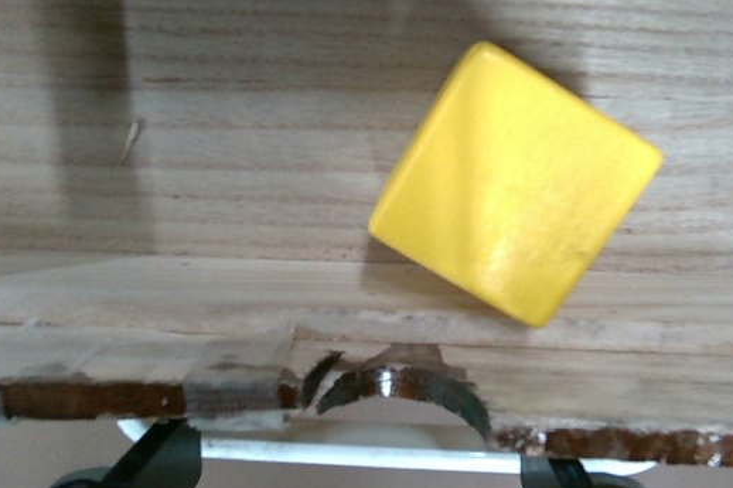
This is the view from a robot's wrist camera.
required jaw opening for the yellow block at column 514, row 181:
0.049m
